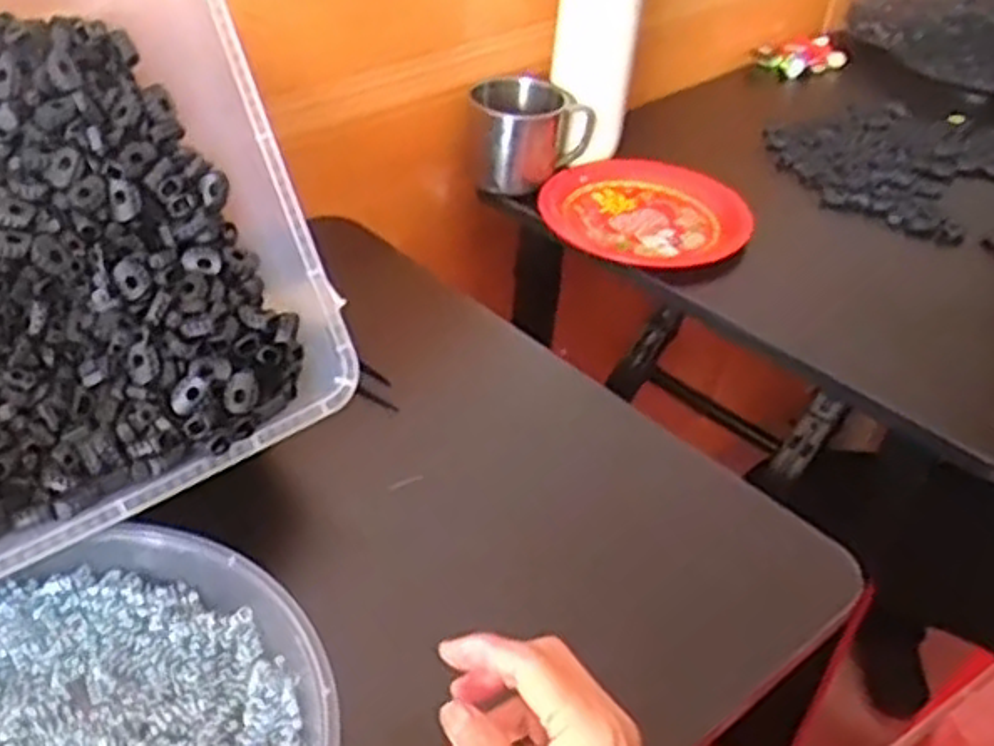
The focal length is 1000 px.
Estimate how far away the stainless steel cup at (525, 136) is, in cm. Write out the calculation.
Edge pixels: (473, 136), (592, 136)
Physical size ≈ 10.3 cm
Size in pixels = 592 - 473 = 119 px
Depth = focal length × physical size / size in pixels = 1000 × 10.3 / 119 = 86.6 cm
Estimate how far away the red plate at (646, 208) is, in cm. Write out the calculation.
Edge pixels: (537, 195), (753, 231)
Physical size ≈ 18.7 cm
Size in pixels = √((753 - 537)² + (231 - 195)²) = 219 px
Depth = focal length × physical size / size in pixels = 1000 × 18.7 / 219 = 85.4 cm
